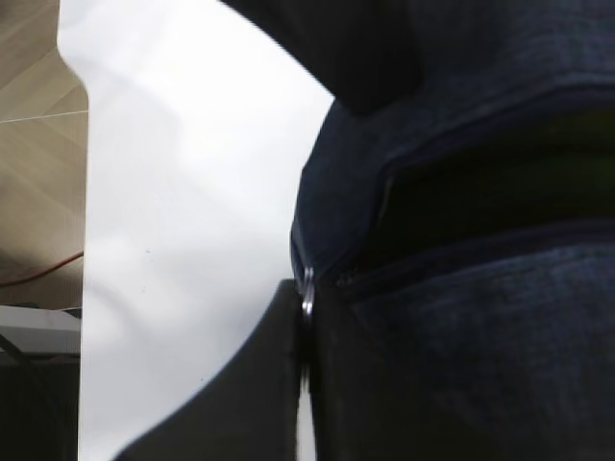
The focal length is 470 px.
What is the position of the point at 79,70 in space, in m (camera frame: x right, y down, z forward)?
(-0.175, -0.109, 0.361)

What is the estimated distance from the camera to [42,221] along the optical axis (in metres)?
1.13

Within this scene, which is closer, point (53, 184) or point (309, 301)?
point (309, 301)

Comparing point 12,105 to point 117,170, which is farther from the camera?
point 12,105

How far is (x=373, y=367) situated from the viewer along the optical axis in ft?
0.26

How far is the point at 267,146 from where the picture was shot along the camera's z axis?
1.096 ft

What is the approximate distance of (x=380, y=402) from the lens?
6.8cm

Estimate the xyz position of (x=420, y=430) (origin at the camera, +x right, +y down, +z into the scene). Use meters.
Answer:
(0.014, 0.028, 0.061)

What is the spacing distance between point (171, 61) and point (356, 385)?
348 mm

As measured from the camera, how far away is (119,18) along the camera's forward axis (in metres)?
0.39

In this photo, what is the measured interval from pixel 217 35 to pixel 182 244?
18.8 cm

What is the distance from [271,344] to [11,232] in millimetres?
1244

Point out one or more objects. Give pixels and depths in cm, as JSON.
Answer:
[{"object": "floor", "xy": [38, 145], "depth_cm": 122.7}]

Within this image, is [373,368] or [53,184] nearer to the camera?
[373,368]

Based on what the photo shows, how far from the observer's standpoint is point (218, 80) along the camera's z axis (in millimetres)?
362

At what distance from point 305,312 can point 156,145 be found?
0.26 meters

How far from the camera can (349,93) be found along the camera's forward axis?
142 mm

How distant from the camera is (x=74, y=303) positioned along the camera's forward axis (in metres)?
1.05
